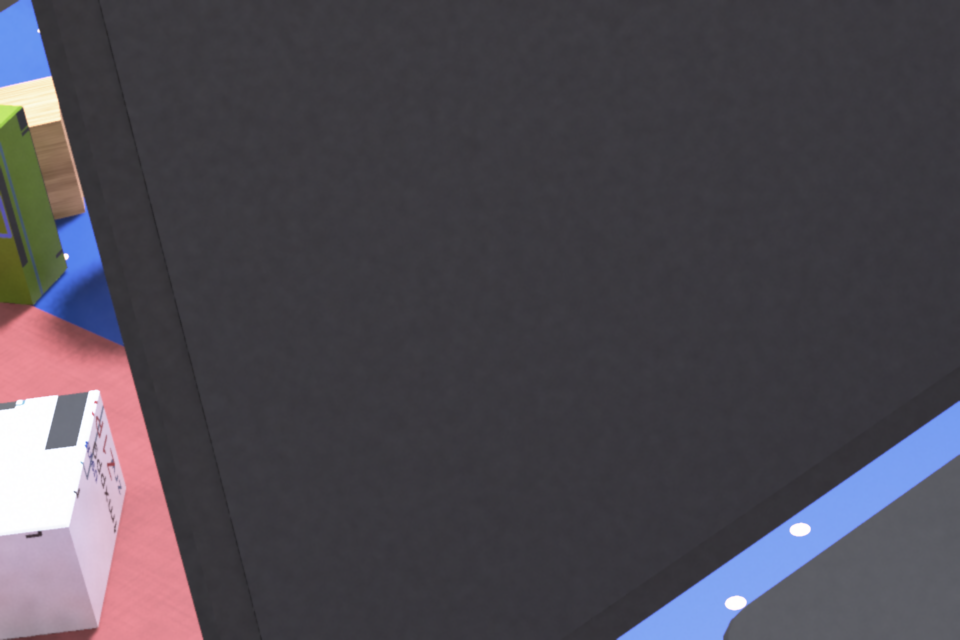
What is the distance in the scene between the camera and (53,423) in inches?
35.15

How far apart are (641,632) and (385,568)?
0.856ft

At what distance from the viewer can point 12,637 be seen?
864mm

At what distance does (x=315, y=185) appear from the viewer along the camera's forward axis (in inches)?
20.63

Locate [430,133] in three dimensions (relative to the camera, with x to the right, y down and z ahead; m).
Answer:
(-0.010, -0.038, 0.540)

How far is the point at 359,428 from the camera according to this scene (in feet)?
1.814

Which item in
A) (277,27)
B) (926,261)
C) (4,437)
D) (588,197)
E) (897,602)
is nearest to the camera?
(277,27)

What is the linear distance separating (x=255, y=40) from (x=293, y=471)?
0.094 meters

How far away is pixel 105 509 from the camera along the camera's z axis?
894 mm

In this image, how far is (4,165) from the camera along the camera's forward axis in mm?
1023

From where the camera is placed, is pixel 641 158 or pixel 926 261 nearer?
pixel 641 158

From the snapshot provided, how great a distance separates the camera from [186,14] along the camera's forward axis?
49.0cm

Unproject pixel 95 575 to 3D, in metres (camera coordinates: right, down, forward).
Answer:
(-0.126, 0.084, 0.868)

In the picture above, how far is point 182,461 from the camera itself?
1.722 ft

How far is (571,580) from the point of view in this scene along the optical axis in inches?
24.13

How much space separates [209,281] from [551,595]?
0.138m

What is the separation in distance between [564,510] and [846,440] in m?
0.096

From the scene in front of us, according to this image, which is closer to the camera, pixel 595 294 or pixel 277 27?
pixel 277 27

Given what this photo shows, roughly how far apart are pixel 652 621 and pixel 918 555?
0.085 meters

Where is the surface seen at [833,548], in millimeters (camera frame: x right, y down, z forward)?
(110, 71, 823)

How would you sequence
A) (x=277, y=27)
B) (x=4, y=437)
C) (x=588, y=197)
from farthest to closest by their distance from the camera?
(x=4, y=437)
(x=588, y=197)
(x=277, y=27)
